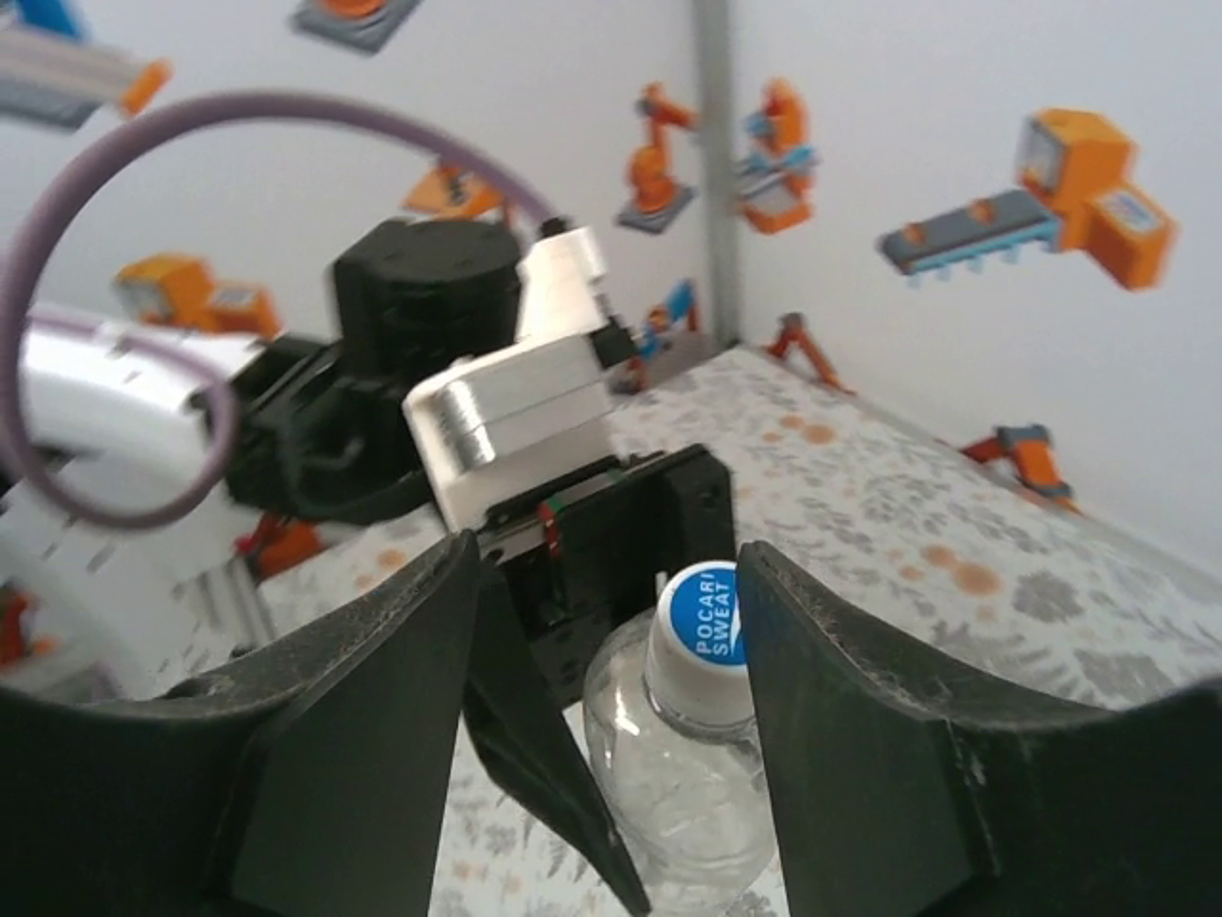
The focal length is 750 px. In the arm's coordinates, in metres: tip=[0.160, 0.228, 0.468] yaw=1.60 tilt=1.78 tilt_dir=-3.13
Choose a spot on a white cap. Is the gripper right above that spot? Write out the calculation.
White cap: at (694, 658)
Going straight down, the gripper lands at: (639, 742)
Gap right in the image ≈ 0.015 m
Gap up in the image ≈ -0.007 m, after correcting for the viewing angle (in raw pixels, the point is above the landing spot)
Image right, in the arm's axes = (cos(yaw), sin(yaw)) = (cos(1.60), sin(1.60)) = (-0.029, 1.000)
Image up, in the arm's axes = (-sin(yaw), cos(yaw)) = (-1.000, -0.029)
Move = gap right · image right + gap up · image up = 0.015 · (-0.029, 1.000) + (-0.007) · (-1.000, -0.029) = (0.007, 0.015) m
Goal = tip + move = (0.160, 0.228) + (0.007, 0.015) = (0.167, 0.243) m
Distance to move = √(0.007² + 0.015²) = 0.017 m
Lined up (within 0.02 m)? 0.017 < 0.02, so yes
